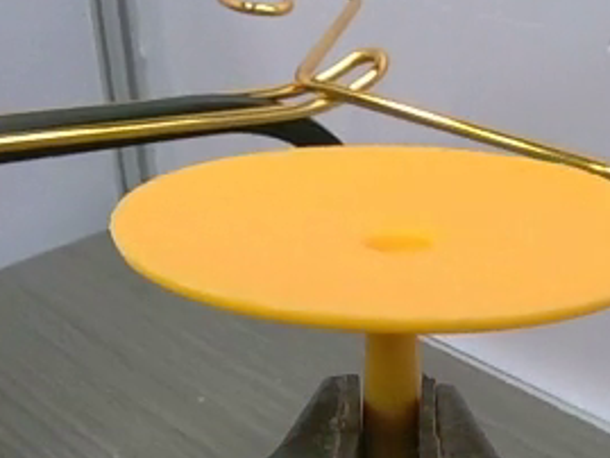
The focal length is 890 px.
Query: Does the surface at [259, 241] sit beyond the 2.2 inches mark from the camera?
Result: Yes
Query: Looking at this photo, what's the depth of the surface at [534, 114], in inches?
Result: ~21.7 inches
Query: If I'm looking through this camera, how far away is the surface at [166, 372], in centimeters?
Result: ~62.9 centimeters
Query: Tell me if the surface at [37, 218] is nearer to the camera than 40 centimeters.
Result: No
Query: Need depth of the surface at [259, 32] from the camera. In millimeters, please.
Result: ~719 millimeters
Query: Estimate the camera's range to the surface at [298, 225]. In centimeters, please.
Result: ~12.3 centimeters
